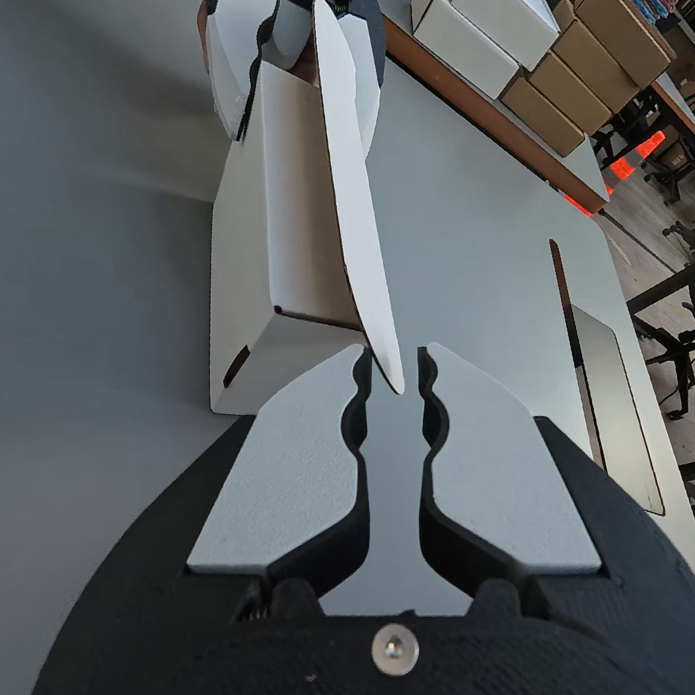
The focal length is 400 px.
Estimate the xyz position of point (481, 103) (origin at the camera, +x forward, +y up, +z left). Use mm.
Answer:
(602, 363, -205)

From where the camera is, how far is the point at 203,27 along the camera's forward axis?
271mm

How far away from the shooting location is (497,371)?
14.14 inches

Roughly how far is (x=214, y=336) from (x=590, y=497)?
208 millimetres

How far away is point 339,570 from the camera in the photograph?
0.072m

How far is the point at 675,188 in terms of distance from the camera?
4.564 meters

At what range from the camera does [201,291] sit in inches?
10.24

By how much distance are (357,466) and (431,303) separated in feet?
0.976

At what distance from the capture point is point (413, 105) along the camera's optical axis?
53.1 cm

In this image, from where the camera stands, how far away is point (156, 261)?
257 millimetres

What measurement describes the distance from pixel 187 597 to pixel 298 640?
20 millimetres

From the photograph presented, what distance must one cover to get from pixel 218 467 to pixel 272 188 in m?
0.132

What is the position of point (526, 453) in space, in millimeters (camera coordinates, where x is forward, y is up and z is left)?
(79, -23, -38)

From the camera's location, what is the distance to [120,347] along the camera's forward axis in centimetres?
22.3

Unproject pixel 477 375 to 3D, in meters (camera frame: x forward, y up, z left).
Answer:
(0.106, -0.008, -0.036)

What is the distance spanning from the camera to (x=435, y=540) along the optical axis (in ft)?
0.226

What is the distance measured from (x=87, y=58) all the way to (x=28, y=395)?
9.72 inches
